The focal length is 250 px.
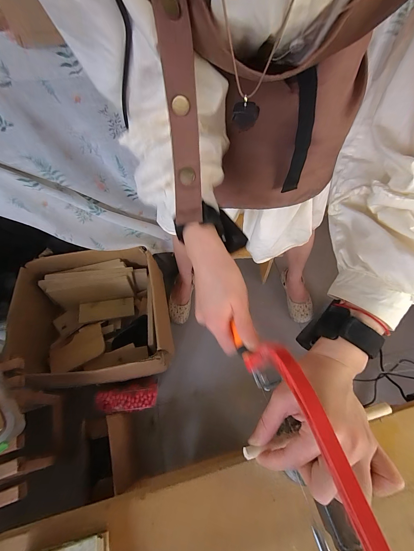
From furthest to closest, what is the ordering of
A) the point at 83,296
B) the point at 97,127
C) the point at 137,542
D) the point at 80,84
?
1. the point at 83,296
2. the point at 97,127
3. the point at 80,84
4. the point at 137,542

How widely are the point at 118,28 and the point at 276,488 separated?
490 millimetres

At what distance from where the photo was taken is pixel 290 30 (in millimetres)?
185

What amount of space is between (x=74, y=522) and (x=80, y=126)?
32.26 inches

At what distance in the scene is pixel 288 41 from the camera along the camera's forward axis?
0.20 metres

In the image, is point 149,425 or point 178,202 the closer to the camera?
point 178,202

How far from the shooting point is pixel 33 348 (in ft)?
2.64

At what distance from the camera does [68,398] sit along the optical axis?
31.73 inches

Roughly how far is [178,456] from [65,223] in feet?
2.66

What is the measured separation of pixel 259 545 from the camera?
26.3cm

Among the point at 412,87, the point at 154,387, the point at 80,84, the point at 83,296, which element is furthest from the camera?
the point at 83,296

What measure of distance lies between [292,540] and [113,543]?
0.20 metres

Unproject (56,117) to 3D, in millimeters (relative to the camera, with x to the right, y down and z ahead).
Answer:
(-390, -411, 653)

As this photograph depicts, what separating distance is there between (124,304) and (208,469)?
77.2 cm

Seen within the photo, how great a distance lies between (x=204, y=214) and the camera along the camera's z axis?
0.919ft

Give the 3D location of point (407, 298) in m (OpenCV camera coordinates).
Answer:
(0.186, 0.021, 0.233)

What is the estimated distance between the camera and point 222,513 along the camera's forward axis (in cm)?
27.7

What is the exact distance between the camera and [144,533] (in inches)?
10.63

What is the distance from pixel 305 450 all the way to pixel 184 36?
0.34 metres

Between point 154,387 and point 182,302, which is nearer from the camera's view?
point 154,387

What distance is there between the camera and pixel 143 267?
953 millimetres

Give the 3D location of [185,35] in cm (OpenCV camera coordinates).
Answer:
(-1.8, -19.3, 20.5)
